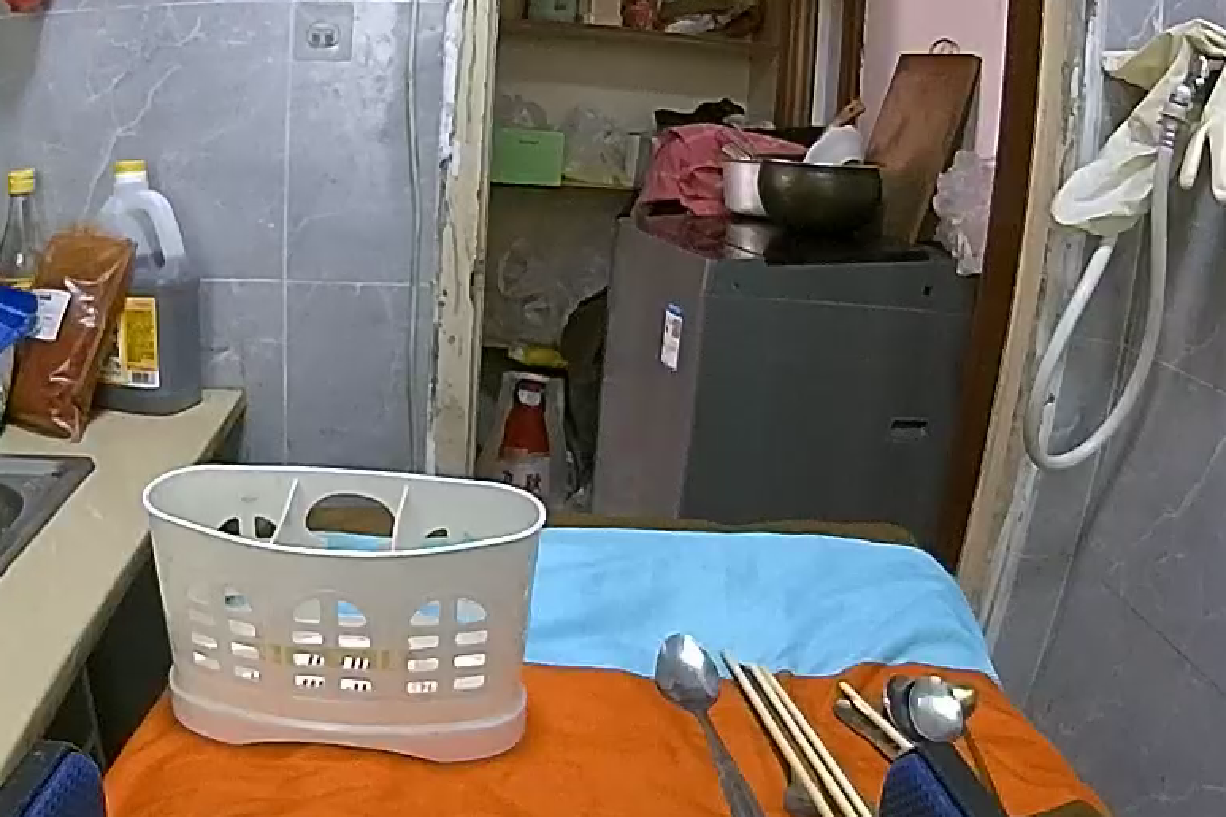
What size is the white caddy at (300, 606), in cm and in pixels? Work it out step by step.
Real size ~ 17.7 cm
Edges: (161, 594), (526, 626)
Size in the image = sqrt((526 - 161)**2 + (626 - 594)**2) = 366 px
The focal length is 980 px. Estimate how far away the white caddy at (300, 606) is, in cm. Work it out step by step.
Depth = focal length * real size / size in the image = 980 * 17.7 / 366 = 47.4 cm
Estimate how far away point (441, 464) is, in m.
1.093
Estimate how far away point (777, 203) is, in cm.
154.5
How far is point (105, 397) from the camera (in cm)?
94.0
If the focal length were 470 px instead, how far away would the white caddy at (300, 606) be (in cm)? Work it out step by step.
Depth = focal length * real size / size in the image = 470 * 17.7 / 366 = 22.7 cm
